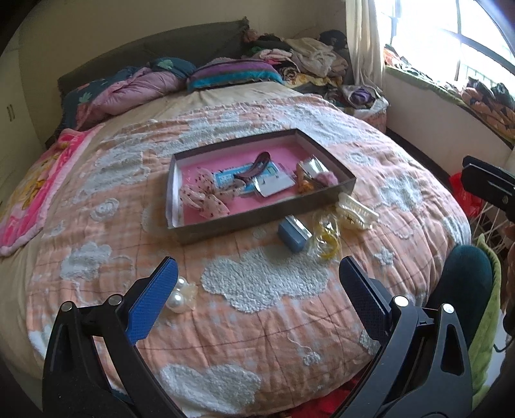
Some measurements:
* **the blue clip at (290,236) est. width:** 5.0 cm.
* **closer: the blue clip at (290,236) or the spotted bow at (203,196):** The blue clip.
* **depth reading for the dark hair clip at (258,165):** 38.4 cm.
